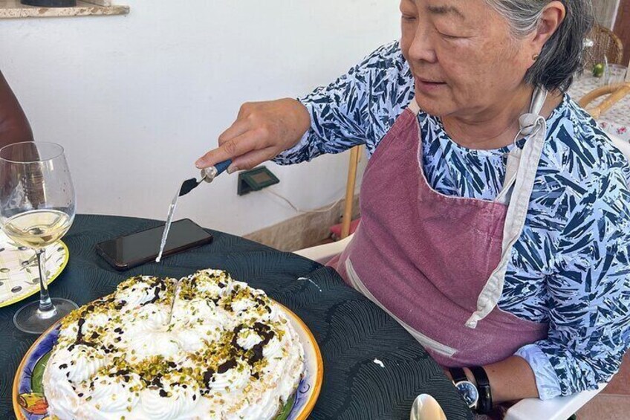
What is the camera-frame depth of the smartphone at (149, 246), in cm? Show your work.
Edges: (103, 259), (203, 228)
Physical span parallel to the image plane ≈ 20.0 cm
Span in the image = √((203 - 103)² + (259 - 228)²) = 105 px
Focal length ≈ 570 px
Distance = focal length × physical span / span in the image = 570 × 20.0 / 105 = 108.6 cm
